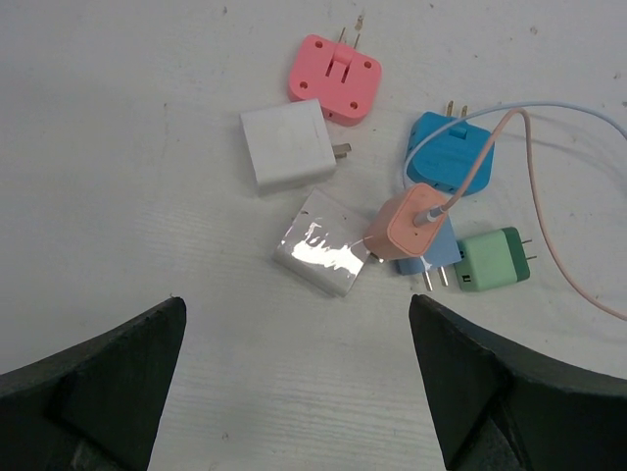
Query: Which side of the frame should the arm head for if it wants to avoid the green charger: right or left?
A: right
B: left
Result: B
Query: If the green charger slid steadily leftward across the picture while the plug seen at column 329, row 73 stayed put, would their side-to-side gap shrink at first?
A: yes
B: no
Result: A
